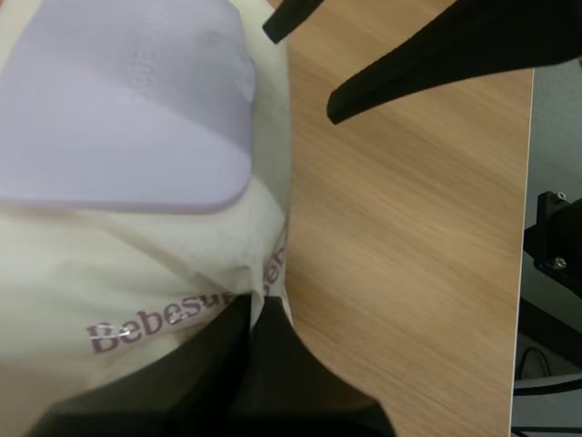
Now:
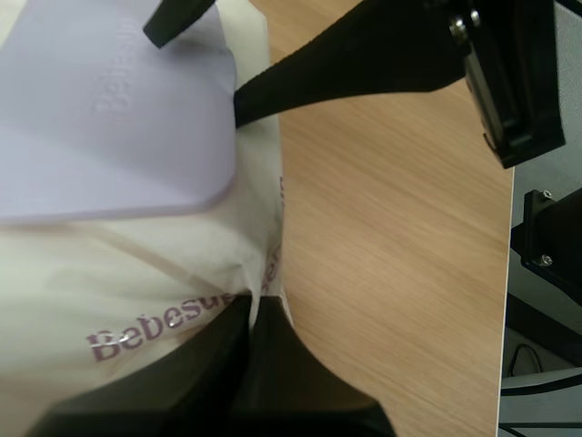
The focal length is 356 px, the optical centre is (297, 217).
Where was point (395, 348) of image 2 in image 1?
[406, 348]
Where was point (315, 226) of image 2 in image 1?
[327, 225]
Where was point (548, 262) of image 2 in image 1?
[562, 265]
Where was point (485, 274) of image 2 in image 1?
[497, 276]
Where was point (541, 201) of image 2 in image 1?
[555, 203]
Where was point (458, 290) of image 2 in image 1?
[470, 292]
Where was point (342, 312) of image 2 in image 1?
[353, 312]
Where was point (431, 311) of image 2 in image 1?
[443, 313]
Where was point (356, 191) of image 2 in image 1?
[369, 191]
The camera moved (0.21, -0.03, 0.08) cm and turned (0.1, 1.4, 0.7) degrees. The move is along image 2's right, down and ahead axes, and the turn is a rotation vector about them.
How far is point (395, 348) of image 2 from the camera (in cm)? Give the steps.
Match in image 1: (406, 348)
Lens distortion: small
With the camera's turn undone = (406, 348) rotated by (-0.1, -1.4, -0.7) degrees = (398, 346)
Shift in x = 398 - 395 = 3 px, too small to triangulate
Estimated depth: about 18.7 cm
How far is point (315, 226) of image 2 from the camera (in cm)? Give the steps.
Match in image 1: (327, 225)
Lens distortion: small
With the camera's turn undone = (327, 225) rotated by (-0.1, -1.4, -0.7) degrees = (318, 225)
Shift in x = 318 - 315 = 3 px, too small to triangulate
Estimated depth: about 20.8 cm
